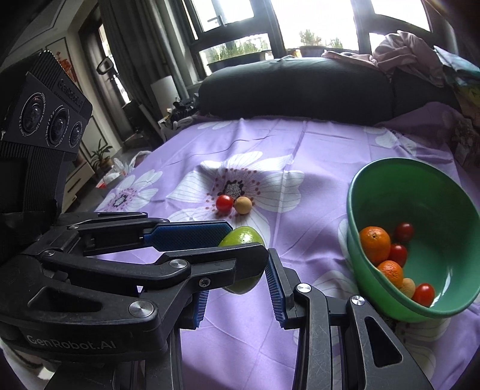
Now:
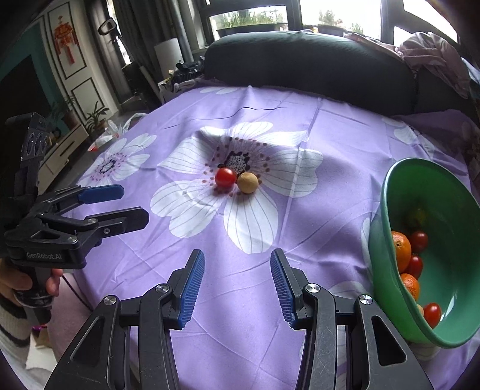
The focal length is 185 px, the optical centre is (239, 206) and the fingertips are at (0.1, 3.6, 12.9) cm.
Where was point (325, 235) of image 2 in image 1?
[309, 238]
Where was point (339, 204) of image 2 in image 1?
[319, 212]
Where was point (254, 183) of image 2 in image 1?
[248, 205]
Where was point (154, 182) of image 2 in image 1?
[165, 212]
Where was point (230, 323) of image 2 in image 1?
[233, 316]
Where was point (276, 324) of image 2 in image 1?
[272, 314]
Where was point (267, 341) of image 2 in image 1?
[265, 329]
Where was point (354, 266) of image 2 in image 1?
[333, 259]
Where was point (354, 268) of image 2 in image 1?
[333, 260]
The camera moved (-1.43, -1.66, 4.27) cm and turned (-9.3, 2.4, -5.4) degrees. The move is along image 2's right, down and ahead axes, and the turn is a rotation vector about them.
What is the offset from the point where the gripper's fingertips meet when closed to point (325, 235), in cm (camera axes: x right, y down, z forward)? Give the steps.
Match in image 1: (309, 238)
Lens distortion: too large to triangulate
Depth: about 16.6 cm
Right of the camera: about 8.5 cm
Down from the camera: about 2.8 cm
From the fingertips = (right, down, depth) - fingertips = (8.5, 2.8, 16.6) - (0.1, 3.6, 12.9) = (8.4, -0.8, 3.7) cm
Between the fingers? no
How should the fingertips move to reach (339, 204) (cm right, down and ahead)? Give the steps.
Match in image 1: (319, 212)
Lens distortion: too large to triangulate
Depth: about 17.7 cm
Right of the camera: about 10.7 cm
Down from the camera: about -0.2 cm
From the fingertips = (right, down, depth) - fingertips = (10.7, -0.2, 17.7) - (0.1, 3.6, 12.9) = (10.6, -3.8, 4.8) cm
Between the fingers? no
